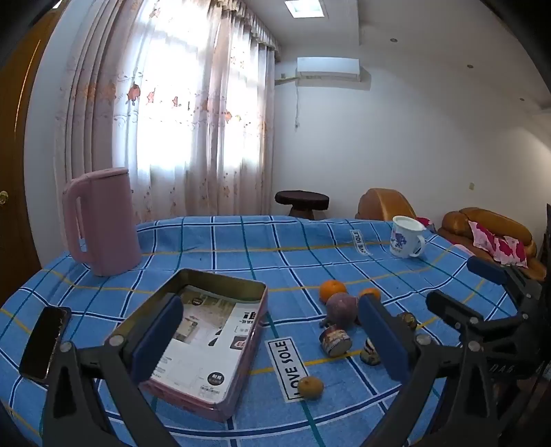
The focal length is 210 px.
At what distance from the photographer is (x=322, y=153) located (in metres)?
2.438

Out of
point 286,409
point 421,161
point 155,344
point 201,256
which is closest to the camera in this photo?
point 155,344

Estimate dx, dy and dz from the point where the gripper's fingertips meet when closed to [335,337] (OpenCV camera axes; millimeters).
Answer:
(80, 88, 92)

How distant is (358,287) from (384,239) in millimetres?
280

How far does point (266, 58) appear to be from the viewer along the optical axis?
6.077 feet

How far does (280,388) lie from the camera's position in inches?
7.16

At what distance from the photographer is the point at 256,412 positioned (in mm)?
153

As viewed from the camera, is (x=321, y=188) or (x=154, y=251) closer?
(x=154, y=251)

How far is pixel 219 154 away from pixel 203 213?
513mm

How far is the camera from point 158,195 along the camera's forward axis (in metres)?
1.162

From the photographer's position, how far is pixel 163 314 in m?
0.084

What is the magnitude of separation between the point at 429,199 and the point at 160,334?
2960 mm

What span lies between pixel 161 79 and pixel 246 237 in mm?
1163

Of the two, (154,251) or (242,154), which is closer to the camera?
(154,251)

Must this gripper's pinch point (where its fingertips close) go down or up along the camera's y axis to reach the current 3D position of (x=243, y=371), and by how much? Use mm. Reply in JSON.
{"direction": "down", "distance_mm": 107}

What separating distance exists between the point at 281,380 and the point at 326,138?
265.6 cm

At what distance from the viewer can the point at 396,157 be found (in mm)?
2117

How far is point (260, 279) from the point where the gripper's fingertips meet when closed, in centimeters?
26.4

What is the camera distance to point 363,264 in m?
0.456

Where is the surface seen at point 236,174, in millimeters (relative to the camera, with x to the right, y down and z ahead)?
(-316, -585, 1944)

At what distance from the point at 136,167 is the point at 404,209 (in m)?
1.740

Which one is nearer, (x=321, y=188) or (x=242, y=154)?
(x=242, y=154)

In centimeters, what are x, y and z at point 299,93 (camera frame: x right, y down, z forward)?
(39.5, -184.6, 226.1)

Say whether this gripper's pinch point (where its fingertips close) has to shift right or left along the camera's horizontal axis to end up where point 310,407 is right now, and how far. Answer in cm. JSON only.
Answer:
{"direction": "right", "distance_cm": 4.2}

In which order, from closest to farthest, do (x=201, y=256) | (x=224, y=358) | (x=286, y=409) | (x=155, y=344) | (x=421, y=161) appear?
(x=155, y=344)
(x=286, y=409)
(x=224, y=358)
(x=201, y=256)
(x=421, y=161)

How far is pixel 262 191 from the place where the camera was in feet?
8.162

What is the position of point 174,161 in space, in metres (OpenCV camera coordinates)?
(-0.613, -0.474, 1.205)
